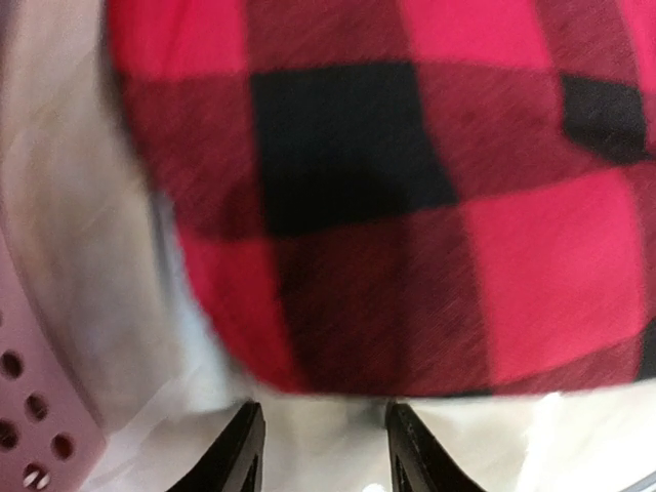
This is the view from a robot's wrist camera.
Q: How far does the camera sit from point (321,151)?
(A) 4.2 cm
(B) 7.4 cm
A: B
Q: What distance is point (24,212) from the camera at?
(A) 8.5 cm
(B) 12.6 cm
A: A
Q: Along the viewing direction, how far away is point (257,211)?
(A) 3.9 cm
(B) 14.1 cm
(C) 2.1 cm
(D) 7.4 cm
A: D
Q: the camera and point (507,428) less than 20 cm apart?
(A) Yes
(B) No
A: A
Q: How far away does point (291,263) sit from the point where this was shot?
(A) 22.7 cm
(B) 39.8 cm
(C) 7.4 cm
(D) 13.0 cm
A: C
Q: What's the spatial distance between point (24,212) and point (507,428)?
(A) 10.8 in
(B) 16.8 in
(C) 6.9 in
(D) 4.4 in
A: C
